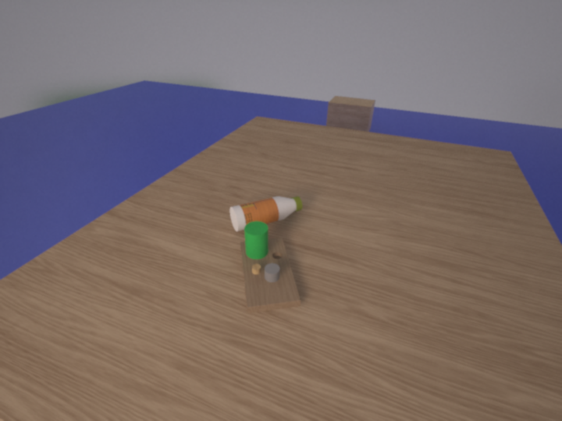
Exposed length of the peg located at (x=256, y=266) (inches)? Roughly 0.4 inches
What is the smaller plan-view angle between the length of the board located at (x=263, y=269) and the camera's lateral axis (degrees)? Roughly 80 degrees
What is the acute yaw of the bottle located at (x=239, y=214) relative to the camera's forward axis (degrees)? Roughly 64 degrees
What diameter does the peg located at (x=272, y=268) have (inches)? Roughly 0.9 inches
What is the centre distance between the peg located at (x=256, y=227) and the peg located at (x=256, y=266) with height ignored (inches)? Roughly 1.9 inches
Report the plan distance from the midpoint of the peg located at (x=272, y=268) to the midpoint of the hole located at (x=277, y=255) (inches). Roughly 2.0 inches
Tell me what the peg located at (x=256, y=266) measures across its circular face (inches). Roughly 0.5 inches
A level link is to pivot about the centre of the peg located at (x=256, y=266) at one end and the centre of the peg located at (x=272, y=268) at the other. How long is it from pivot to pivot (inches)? Roughly 1.1 inches
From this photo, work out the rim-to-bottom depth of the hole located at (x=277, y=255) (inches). Roughly 0.3 inches
